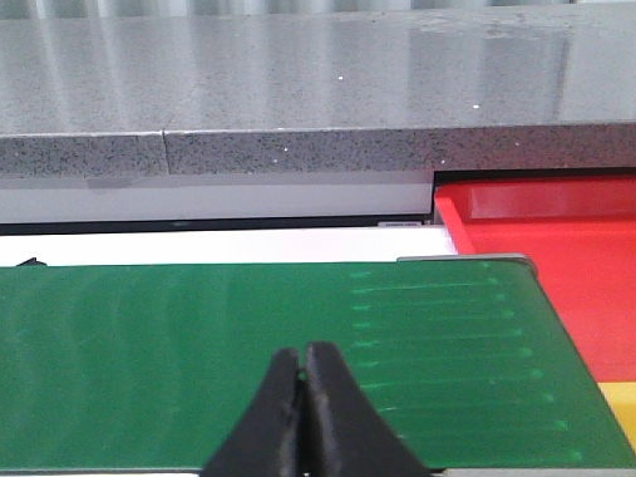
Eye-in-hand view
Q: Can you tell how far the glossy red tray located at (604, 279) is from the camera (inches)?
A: About 18.5 inches.
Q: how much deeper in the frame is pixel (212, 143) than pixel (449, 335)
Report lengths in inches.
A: About 7.8 inches.
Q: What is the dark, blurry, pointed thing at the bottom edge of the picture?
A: Probably the camera's own gripper
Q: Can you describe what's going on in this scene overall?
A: A speckled grey stone counter stretches across the top, with a pale panel and a dark gap beneath it. Below are a large flat green surface, a bright red tray-like object to the right, and a bit of yellow in the lower right corner. A dark, blurry gripper tip pokes in from the bottom.
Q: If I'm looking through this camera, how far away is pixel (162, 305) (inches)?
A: About 12.8 inches.
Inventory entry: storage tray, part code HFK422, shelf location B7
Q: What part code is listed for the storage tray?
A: HFK422
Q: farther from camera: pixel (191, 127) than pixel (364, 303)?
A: Yep.
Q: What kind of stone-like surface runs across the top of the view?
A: A speckled grey countertop
